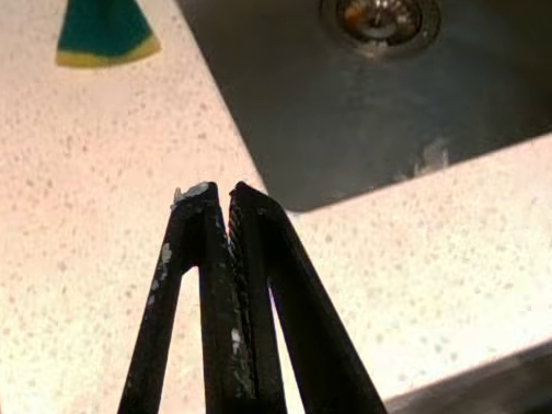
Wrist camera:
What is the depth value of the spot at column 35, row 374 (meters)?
roughly 0.295 meters
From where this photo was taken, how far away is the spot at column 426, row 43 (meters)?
roughly 0.722 meters
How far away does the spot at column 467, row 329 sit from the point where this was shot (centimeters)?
roughly 33.9 centimeters
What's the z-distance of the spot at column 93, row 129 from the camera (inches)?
roughly 14.3 inches
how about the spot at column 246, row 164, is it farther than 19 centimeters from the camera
yes
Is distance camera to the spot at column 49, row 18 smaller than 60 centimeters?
yes
